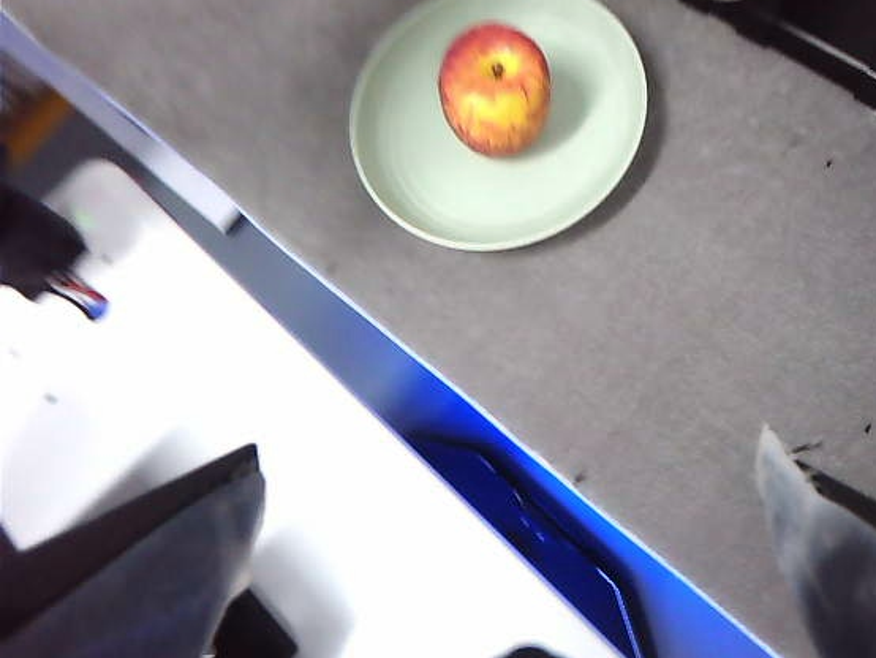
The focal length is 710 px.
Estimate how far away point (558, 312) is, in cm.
44.8
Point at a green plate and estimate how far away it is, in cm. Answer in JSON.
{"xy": [462, 198], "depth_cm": 47.5}
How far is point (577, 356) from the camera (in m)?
0.44
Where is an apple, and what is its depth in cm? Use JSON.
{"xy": [494, 75], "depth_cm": 42.8}
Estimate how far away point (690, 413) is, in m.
0.42
